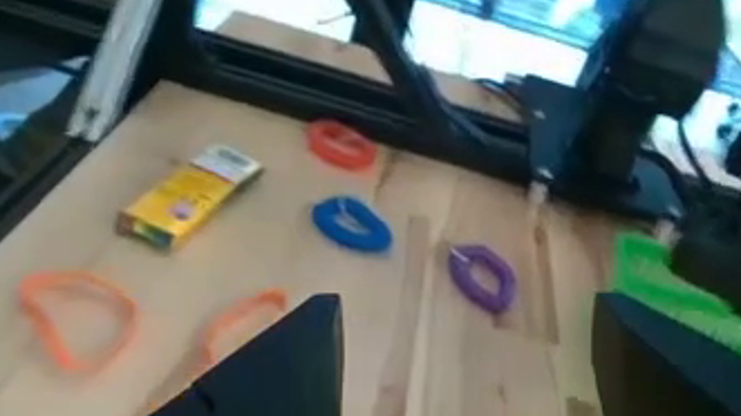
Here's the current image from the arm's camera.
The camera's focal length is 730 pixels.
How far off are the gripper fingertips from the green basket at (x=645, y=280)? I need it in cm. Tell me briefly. Measured from the fingertips, the green basket at (x=645, y=280) is 37.7 cm away.
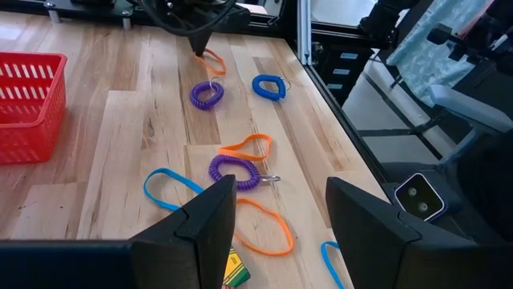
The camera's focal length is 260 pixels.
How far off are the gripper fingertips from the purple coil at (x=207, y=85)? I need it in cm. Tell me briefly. Measured from the fingertips, the purple coil at (x=207, y=85) is 29.7 cm away.
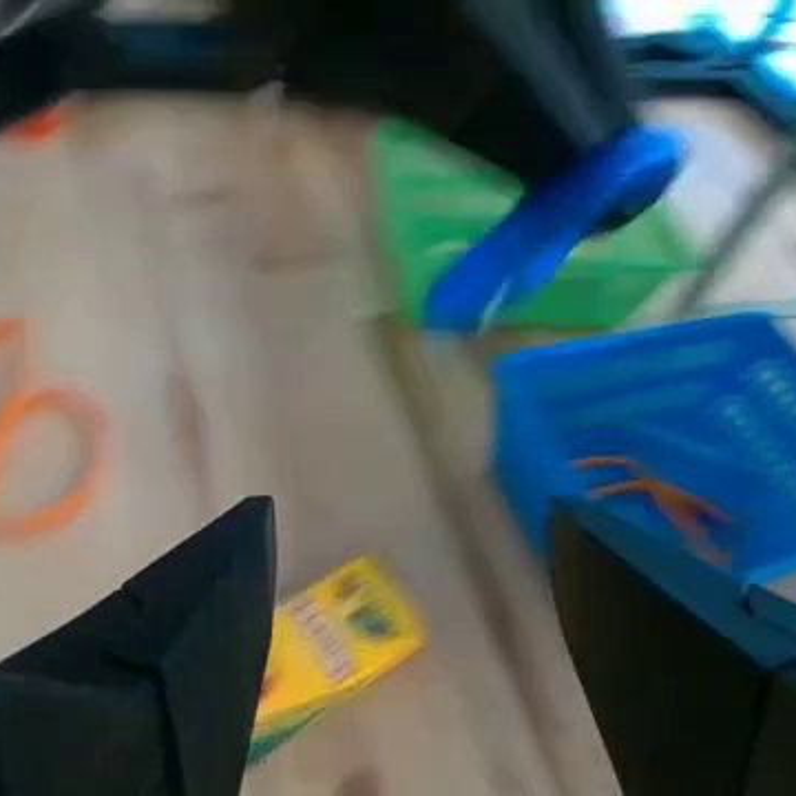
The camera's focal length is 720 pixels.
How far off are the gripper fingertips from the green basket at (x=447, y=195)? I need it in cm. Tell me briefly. Measured from the fingertips, the green basket at (x=447, y=195) is 34.8 cm away.
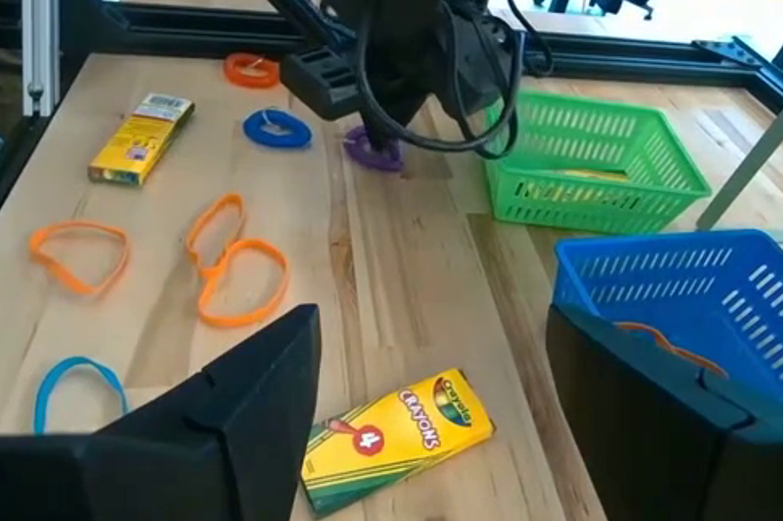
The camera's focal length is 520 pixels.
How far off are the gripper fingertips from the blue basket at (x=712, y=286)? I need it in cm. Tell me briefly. Measured from the fingertips, the blue basket at (x=712, y=286) is 31.9 cm away.
